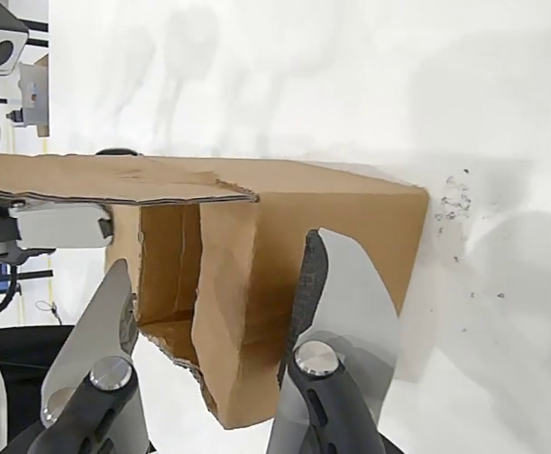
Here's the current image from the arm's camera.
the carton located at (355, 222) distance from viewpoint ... 146 mm
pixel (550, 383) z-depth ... 139 mm
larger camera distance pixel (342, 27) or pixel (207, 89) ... Pixel (207, 89)
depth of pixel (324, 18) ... 202 mm
